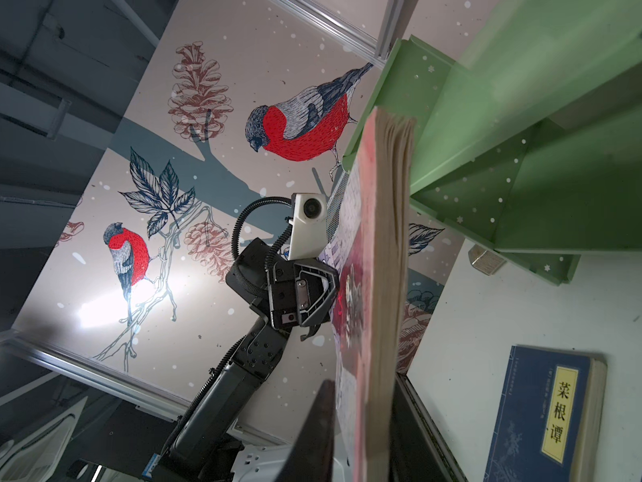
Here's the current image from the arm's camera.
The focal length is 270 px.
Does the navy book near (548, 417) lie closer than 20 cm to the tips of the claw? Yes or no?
No

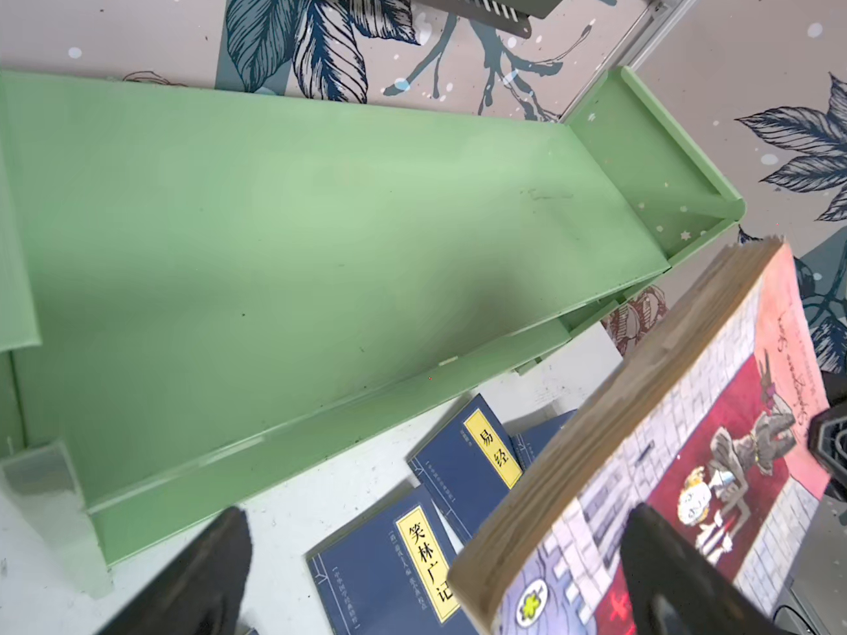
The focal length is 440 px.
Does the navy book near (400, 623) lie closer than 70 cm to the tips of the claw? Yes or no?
Yes

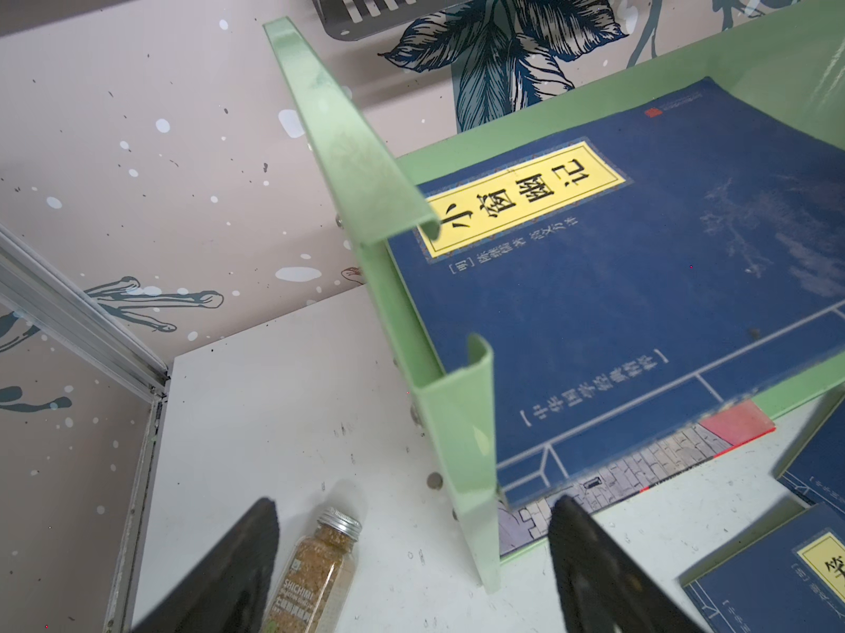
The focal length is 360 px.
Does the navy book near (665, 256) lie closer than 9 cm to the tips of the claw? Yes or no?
No

